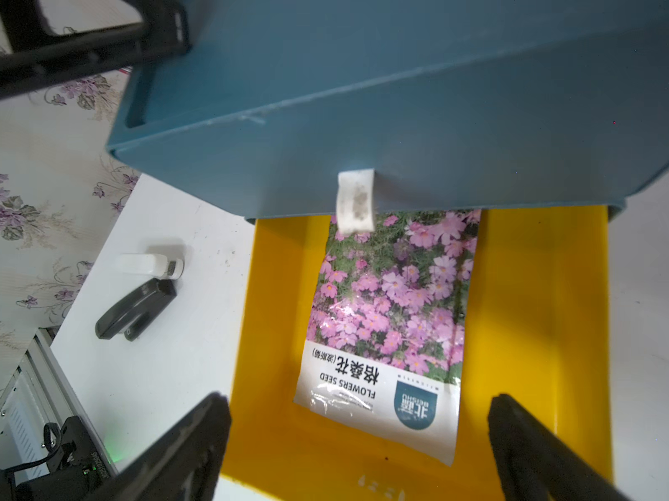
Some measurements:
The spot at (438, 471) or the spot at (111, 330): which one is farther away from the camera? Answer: the spot at (111, 330)
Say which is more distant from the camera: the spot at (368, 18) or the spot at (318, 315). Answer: the spot at (318, 315)
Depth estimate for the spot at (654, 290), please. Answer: 18.8cm
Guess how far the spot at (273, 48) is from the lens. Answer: 8.9cm
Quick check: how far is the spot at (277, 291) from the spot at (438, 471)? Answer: 14.4cm
